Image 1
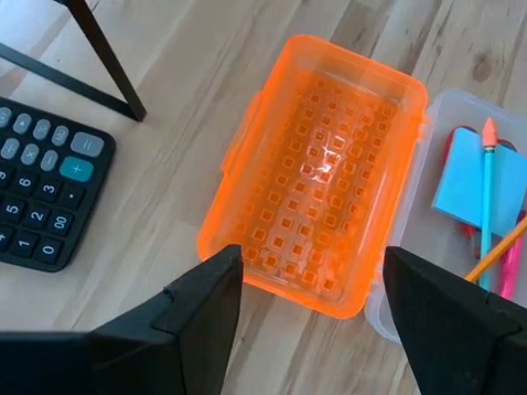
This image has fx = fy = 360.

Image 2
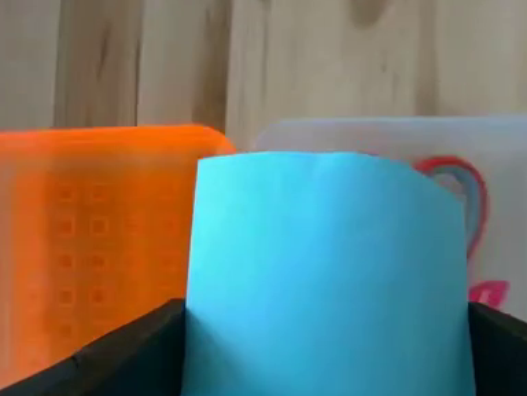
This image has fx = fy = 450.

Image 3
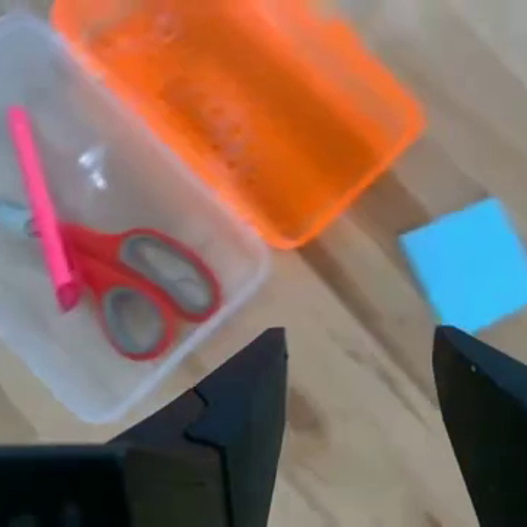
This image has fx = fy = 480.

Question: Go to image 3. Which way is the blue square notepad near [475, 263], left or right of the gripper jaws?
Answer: right

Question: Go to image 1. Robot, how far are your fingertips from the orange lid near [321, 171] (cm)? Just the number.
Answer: 21.7

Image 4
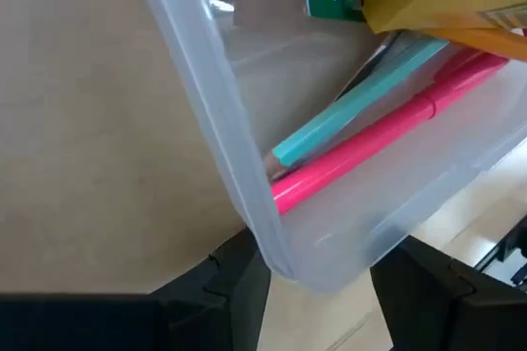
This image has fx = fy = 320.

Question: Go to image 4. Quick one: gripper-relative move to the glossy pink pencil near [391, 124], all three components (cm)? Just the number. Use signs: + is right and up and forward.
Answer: [2.1, 3.7, 0.8]

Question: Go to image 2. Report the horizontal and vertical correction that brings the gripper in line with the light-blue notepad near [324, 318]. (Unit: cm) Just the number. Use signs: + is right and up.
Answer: [-0.4, 1.4]

